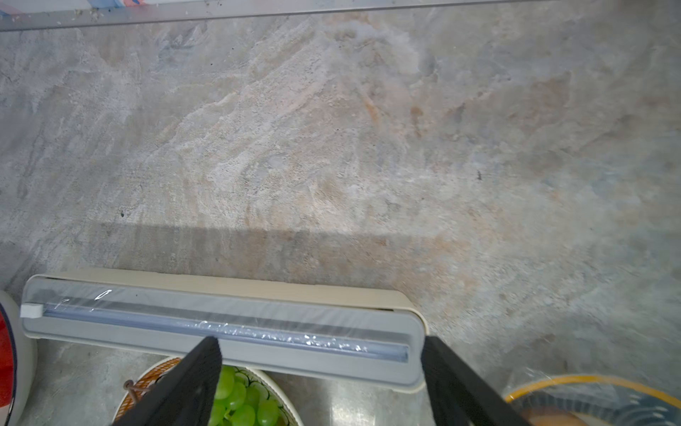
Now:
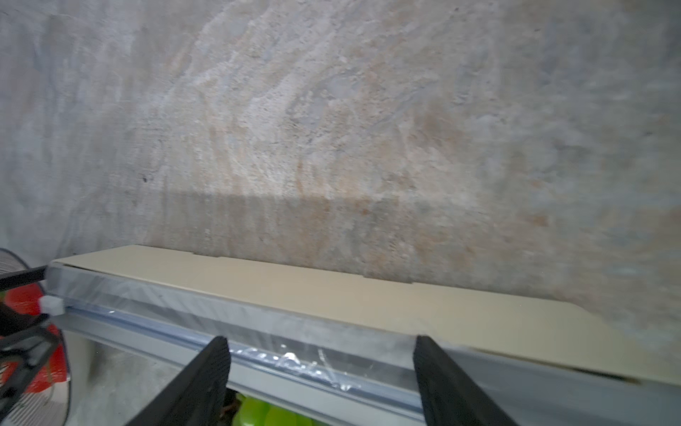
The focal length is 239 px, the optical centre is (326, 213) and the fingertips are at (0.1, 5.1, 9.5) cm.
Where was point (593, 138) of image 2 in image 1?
[401, 200]
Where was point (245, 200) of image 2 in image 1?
[207, 231]
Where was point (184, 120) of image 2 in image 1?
[164, 172]
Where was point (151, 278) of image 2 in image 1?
[131, 283]
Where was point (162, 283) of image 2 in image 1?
[141, 285]
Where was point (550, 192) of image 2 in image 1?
[386, 227]
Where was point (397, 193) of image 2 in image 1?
[308, 227]
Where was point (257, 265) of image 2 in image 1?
[212, 278]
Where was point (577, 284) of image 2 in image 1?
[402, 278]
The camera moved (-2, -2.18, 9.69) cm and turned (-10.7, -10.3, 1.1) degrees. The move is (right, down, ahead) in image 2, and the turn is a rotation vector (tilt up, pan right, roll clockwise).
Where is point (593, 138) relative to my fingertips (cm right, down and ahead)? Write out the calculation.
Match in image 1: (401, 200)
Lens distortion: small
With the camera's turn undone = (401, 200) rotated by (10.7, 10.3, -1.1) degrees = (454, 149)
Parallax in x = 454 - 593 = -139 px
Pixels from centre = 454 - 326 = 128 px
Depth = (focal length * move right - pixels from centre * move ahead) / parallax = (239 * (-2) - 128 * 9.69) / (-139) = (-478 - 1240.32) / (-139) = -1718.32 / (-139) = 12.4 cm
Right of the camera: about 13.9 cm
Down from the camera: about -3.6 cm
Offset = (right, down, depth) - fingertips = (13.9, -3.6, 12.4) - (0.1, 5.1, 9.5) = (13.8, -8.7, 2.9) cm
Would closing now pinch that exact spot? no
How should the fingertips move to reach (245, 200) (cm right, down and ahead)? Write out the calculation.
Match in image 1: (207, 231)
Lens distortion: small, but non-square pixels can throw off triangulation
Depth by eye: about 19.4 cm
Right of the camera: about -6.5 cm
Down from the camera: about -0.9 cm
Offset = (right, down, depth) - fingertips = (-6.5, -0.9, 19.4) - (0.1, 5.1, 9.5) = (-6.6, -6.0, 9.9) cm
Would closing now pinch that exact spot? no
